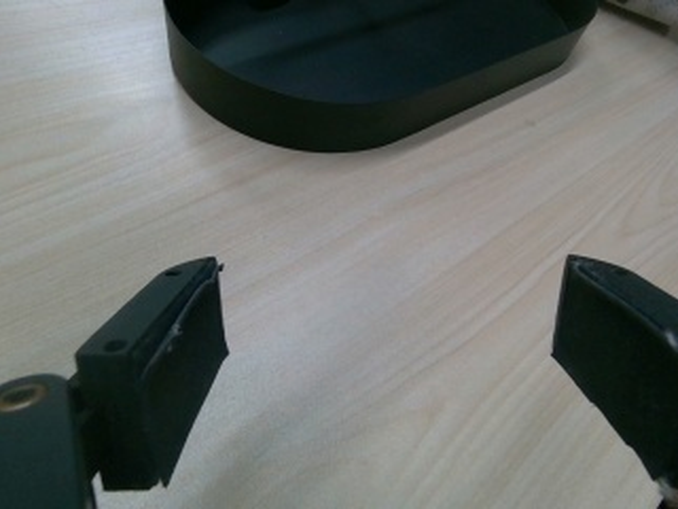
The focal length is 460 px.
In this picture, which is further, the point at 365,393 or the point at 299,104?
the point at 299,104

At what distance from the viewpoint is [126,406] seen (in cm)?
6.5

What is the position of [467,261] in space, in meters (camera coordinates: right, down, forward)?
(0.056, 0.003, 0.198)

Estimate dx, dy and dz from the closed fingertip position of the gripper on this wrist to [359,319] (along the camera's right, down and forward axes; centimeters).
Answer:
(-0.4, 1.7, 6.1)

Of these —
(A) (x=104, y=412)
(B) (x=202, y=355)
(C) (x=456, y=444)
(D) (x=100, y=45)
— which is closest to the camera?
(A) (x=104, y=412)

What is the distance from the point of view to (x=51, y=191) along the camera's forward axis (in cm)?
18.1

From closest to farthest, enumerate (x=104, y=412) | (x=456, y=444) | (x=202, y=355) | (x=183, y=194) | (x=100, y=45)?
(x=104, y=412), (x=202, y=355), (x=456, y=444), (x=183, y=194), (x=100, y=45)

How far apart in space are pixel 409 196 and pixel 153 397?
0.541ft

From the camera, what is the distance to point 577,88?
293 mm

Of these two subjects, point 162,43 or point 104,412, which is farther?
point 162,43

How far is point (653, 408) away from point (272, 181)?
0.539ft

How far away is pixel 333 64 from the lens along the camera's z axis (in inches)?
10.13

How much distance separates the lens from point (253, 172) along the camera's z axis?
8.04 inches

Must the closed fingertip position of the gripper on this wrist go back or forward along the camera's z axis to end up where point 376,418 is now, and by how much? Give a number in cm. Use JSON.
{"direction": "forward", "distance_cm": 4.1}

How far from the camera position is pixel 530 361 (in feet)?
0.578

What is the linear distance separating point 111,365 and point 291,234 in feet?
0.424

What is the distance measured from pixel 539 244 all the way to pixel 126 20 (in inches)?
9.56

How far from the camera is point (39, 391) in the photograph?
0.063m

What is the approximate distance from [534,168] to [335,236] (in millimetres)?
121

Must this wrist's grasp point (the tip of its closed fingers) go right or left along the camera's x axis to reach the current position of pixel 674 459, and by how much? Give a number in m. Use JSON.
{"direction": "right", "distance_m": 0.039}

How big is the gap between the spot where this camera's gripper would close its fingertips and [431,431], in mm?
70

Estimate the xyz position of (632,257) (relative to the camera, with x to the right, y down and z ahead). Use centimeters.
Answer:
(14.1, 0.2, 21.7)

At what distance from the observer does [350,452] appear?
0.148 meters

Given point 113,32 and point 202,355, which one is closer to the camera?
point 202,355

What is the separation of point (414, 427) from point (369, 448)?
17mm

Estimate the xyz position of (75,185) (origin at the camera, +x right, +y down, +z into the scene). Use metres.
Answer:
(-0.105, -0.028, 0.184)

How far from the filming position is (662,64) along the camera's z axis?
1.096ft
